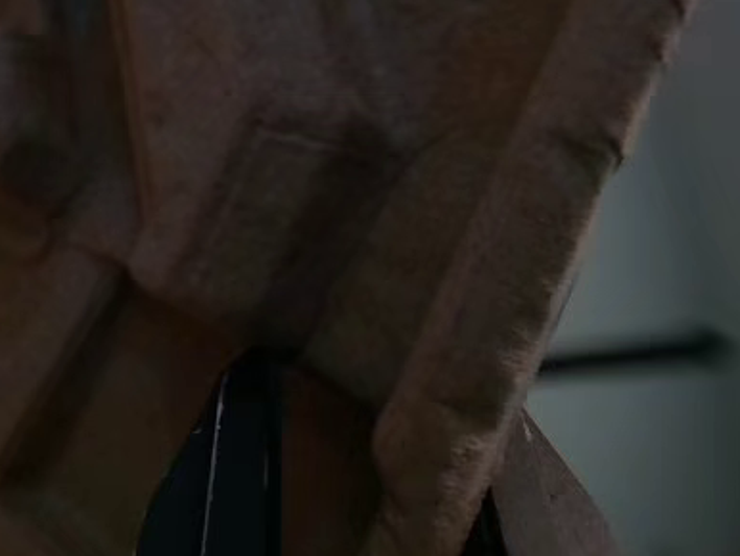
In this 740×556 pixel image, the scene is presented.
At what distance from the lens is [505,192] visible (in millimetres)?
73

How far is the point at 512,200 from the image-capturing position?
0.07 m

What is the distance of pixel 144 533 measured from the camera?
0.07 m

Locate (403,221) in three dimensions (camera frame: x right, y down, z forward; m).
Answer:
(0.004, -0.007, 0.092)

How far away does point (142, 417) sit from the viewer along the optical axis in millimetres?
106

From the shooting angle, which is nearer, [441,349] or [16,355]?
[441,349]

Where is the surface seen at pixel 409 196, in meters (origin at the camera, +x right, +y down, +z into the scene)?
(0.004, -0.010, 0.092)

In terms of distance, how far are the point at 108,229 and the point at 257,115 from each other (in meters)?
0.03

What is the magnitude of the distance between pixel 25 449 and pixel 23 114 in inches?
1.89

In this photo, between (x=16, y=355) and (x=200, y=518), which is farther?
(x=16, y=355)

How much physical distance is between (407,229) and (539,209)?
0.03 meters

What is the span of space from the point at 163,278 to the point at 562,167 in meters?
0.05

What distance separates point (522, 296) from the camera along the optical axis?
7.1 cm

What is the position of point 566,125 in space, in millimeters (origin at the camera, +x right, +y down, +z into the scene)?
(17, -14, 71)

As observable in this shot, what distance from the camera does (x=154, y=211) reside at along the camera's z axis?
92mm

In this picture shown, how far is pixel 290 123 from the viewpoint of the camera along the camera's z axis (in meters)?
0.09

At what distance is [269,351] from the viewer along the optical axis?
0.308 feet

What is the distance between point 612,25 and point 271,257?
4.4cm

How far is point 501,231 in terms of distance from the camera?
7.2 centimetres

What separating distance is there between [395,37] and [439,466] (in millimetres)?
52

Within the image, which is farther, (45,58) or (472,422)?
(45,58)
